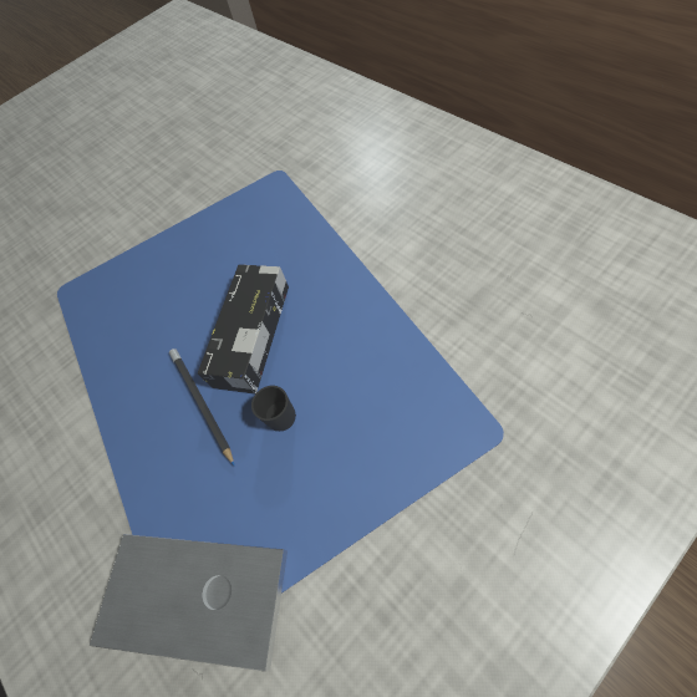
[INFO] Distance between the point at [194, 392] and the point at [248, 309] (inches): 3.5 inches
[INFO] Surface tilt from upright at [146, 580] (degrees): 90°
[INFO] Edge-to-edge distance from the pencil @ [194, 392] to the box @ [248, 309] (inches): 0.4 inches
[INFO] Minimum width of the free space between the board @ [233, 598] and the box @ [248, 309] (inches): 4.9 inches
